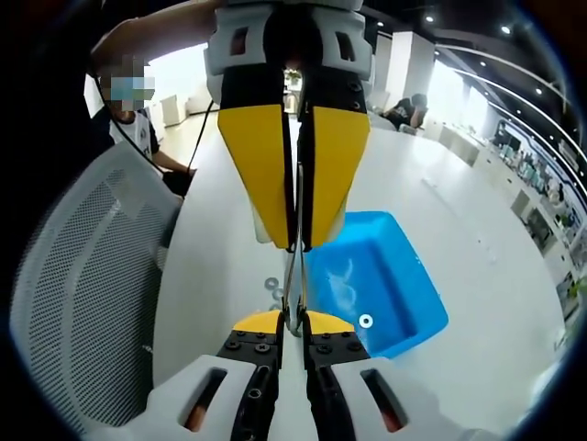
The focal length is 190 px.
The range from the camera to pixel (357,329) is eighteen centimetres.
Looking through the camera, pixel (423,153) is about sixty-one centimetres away.
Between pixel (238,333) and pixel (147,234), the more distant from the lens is pixel (147,234).
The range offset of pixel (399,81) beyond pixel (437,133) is forty-four centimetres.
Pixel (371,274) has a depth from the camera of twenty-three centimetres.
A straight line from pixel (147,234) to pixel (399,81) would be four hundred thirty centimetres long.
